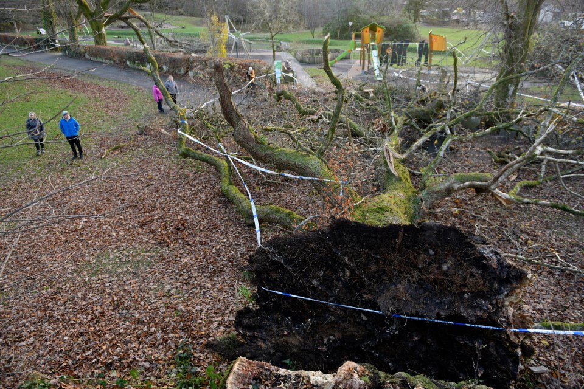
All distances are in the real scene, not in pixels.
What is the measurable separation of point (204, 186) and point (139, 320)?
4.34 m

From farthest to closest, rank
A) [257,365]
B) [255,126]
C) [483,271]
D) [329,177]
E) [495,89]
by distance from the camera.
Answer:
[495,89], [255,126], [329,177], [483,271], [257,365]

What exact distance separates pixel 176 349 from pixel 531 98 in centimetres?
1456

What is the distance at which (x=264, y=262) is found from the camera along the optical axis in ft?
13.9

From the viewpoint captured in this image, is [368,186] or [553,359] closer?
[553,359]

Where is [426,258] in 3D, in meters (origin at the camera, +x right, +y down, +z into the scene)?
(1.36, 0.64, 3.67)

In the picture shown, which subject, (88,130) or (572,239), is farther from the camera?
(88,130)

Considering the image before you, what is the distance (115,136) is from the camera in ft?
40.8

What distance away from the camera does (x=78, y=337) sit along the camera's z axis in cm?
470

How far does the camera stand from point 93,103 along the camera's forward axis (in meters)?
16.2

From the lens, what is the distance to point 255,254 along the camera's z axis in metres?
4.40

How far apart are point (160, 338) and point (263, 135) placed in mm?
4727

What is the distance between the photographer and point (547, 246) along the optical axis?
614 centimetres

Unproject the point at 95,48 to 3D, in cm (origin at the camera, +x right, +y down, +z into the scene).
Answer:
(-1326, -984, 2447)

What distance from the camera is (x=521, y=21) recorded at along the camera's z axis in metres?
10.5

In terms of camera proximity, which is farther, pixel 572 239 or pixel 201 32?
pixel 201 32

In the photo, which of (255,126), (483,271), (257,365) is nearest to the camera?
(257,365)

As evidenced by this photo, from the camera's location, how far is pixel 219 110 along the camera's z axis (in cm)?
1137

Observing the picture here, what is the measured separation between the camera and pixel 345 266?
12.8ft

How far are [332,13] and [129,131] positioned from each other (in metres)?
27.4

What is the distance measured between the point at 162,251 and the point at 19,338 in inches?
90.8

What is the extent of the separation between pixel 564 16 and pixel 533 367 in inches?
489

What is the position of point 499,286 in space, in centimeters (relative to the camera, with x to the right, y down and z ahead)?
(199, 89, 348)
